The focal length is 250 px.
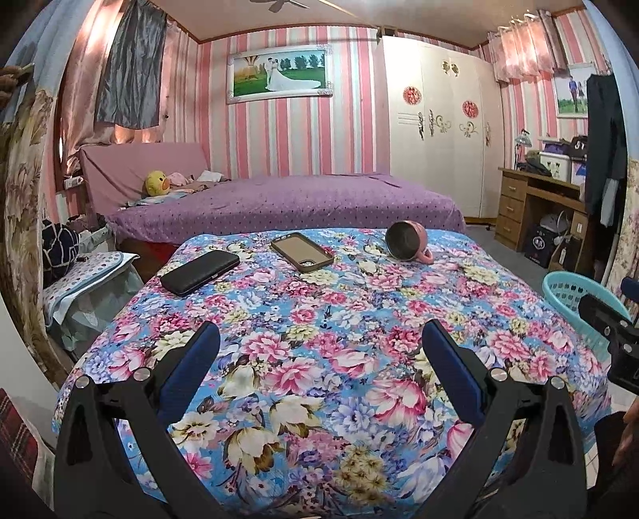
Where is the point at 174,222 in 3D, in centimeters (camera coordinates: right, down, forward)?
(-76.3, -16.7, 113.8)

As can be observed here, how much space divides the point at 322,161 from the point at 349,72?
1.267 metres

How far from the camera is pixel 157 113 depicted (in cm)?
160.9

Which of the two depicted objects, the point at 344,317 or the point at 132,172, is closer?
the point at 344,317

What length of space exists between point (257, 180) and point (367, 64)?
2085 mm

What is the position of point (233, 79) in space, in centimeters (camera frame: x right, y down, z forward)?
(-111.0, -226.3, 247.3)

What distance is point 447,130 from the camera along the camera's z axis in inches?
87.02

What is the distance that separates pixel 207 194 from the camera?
1.678 metres

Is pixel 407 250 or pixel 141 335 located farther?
pixel 407 250

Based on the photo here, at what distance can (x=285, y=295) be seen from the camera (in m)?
0.372

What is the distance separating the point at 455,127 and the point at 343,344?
9.408 ft

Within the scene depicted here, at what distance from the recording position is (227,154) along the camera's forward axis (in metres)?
2.874

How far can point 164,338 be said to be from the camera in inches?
10.10

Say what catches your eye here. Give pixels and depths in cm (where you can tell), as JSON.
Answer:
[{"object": "pink mug", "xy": [408, 241], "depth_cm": 46.1}, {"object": "black phone", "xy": [200, 272], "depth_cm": 41.1}, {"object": "turquoise basket", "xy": [575, 295]}, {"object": "purple bed", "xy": [288, 203], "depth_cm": 116.3}, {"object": "padded stool", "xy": [80, 280]}, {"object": "brown phone case", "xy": [301, 252], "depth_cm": 50.8}]

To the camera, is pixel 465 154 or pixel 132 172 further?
pixel 465 154

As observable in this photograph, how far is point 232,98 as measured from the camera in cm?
257.6

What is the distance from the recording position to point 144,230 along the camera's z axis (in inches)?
45.02

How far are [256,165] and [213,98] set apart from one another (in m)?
1.163
